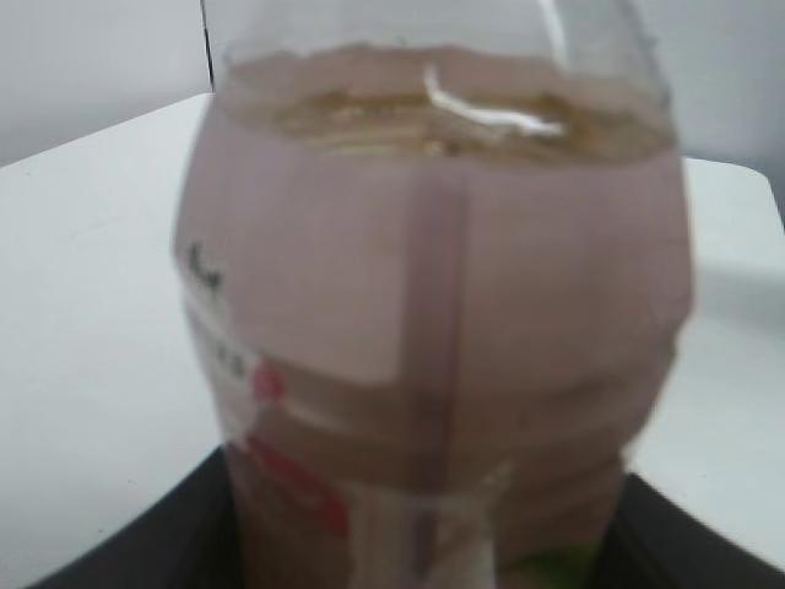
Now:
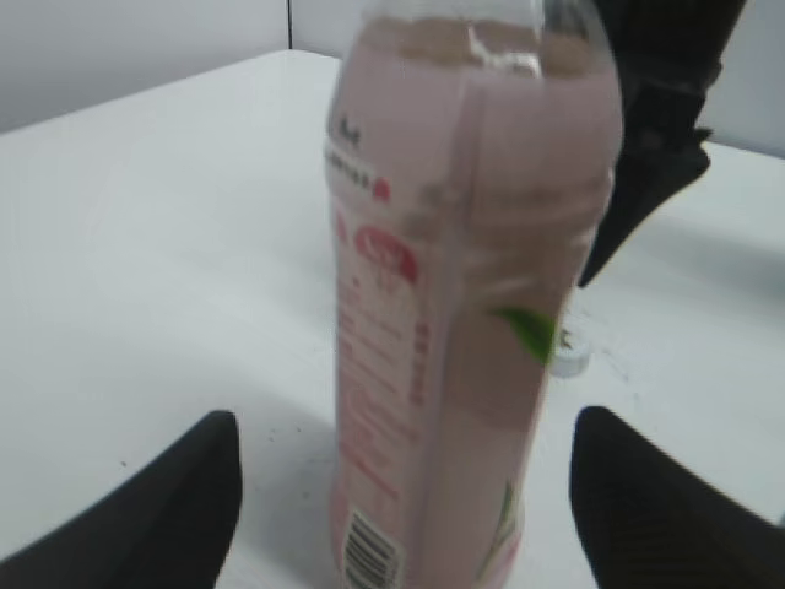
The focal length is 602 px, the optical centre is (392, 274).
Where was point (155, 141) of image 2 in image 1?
[54, 214]
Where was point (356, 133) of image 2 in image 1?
[215, 276]
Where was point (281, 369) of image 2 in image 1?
hidden
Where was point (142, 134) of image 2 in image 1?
[39, 207]
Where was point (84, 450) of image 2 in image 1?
out of view
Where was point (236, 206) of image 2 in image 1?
[151, 286]
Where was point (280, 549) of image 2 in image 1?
out of view
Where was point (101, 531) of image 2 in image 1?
on the gripper
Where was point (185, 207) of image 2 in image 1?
[88, 294]
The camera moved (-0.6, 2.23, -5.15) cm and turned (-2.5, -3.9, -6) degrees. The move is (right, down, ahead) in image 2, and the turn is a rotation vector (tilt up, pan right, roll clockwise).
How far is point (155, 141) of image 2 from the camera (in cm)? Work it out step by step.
Match in image 1: (54, 214)
Lens distortion: small
Corrected for the turn = (54, 214) rotated by (2.5, 3.9, 6) degrees = (113, 158)
Disparity in x = 113 - 155 = -42 px
Pixels from centre = 113 - 392 = -279 px
Depth = (focal length · move right - pixels from centre · move ahead) / disparity = (602 · (-0.6) - (-279) · (-5.15)) / (-42) = (-361.2 - 1436.85) / (-42) = -1798.05 / (-42) = 42.8 cm
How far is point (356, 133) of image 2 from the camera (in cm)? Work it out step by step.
Match in image 1: (215, 276)
Lens distortion: small
Corrected for the turn = (215, 276) rotated by (2.5, 3.9, 6) degrees = (261, 234)
Disparity in y = 234 - 133 = 101 px
Pixels from centre = 234 - 274 = -40 px
Depth = (focal length · move down - pixels from centre · move ahead) / disparity = (602 · 2.23 - (-40) · (-5.15)) / 101 = (1342.46 - 206) / 101 = 1136.46 / 101 = 11.3 cm
